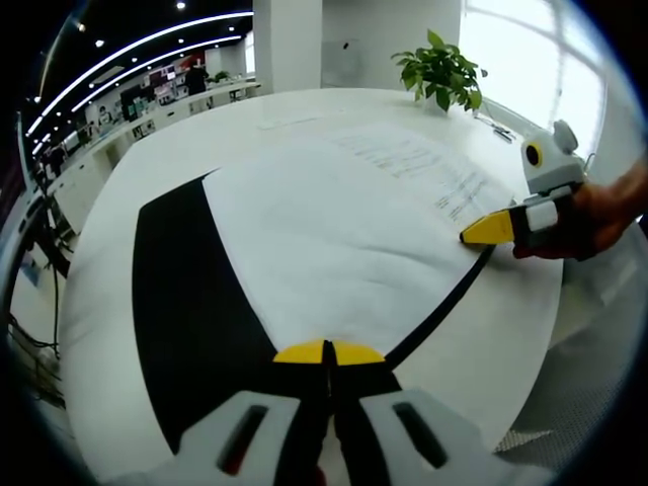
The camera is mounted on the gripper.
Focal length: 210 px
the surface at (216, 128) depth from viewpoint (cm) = 45.2
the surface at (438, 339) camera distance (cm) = 12.1
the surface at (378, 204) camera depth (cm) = 20.6
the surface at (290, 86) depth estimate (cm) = 222.2
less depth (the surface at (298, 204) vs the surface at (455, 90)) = surface at (298, 204)
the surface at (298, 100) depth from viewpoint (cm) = 64.7
